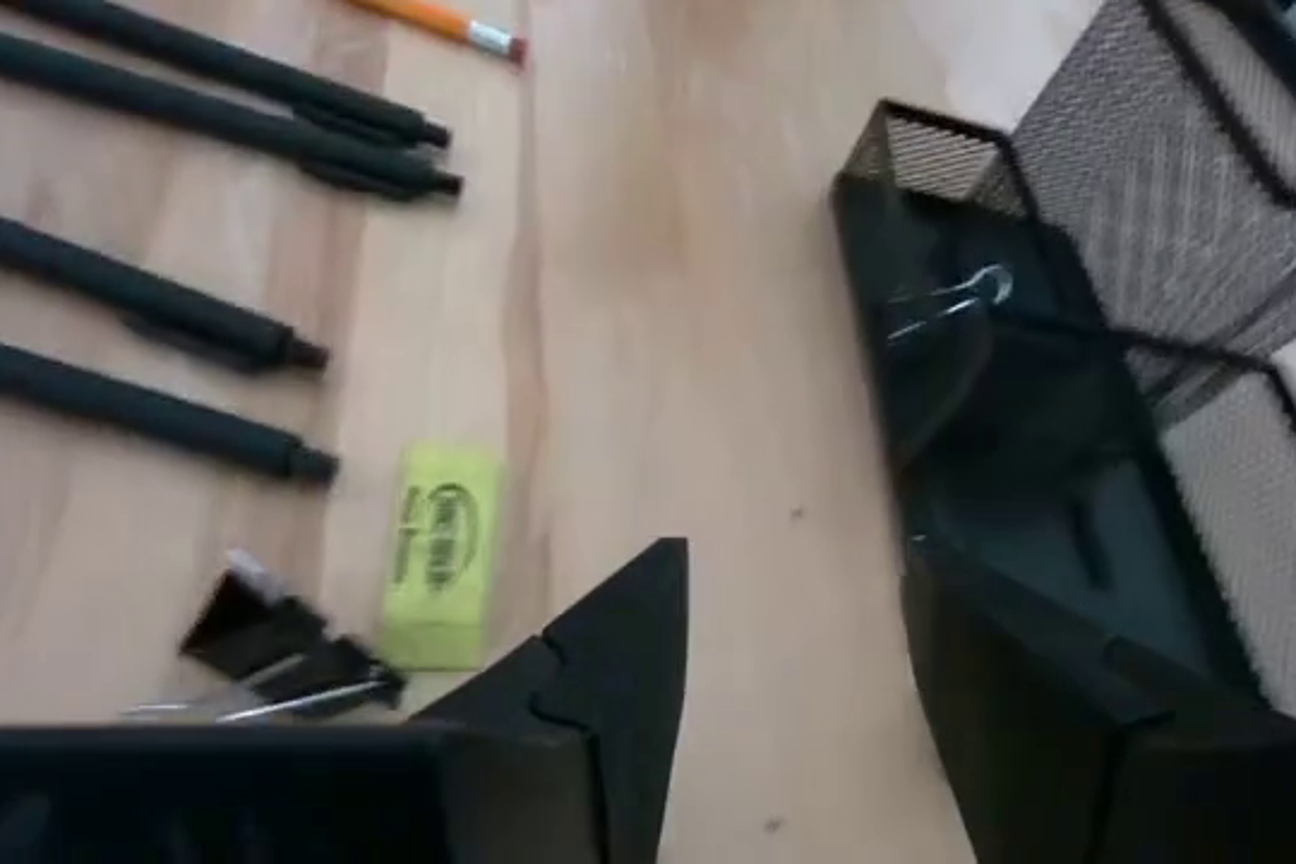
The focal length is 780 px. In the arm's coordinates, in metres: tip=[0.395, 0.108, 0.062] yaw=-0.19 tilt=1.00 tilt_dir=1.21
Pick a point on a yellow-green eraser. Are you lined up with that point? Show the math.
Yellow-green eraser: at (452, 488)
Where the gripper would land if it went straight down: (678, 713)
Gap right in the image: about -0.056 m
Gap up in the image: about 0.043 m
Image right, in the arm's axes = (cos(yaw), sin(yaw)) = (cos(-0.19), sin(-0.19)) = (0.982, -0.189)
Image up, in the arm's axes = (-sin(yaw), cos(yaw)) = (0.189, 0.982)
Move = gap right * image right + gap up * image up = -0.056 * (0.982, -0.189) + 0.043 * (0.189, 0.982) = (-0.047, 0.053) m
New position = tip + move = (0.395, 0.108) + (-0.047, 0.053) = (0.348, 0.161) m
Distance to move = sqrt((-0.047)^2 + 0.053^2) = 0.071 m
Lined up (within 0.02 m)? 0.071 >= 0.02, so no
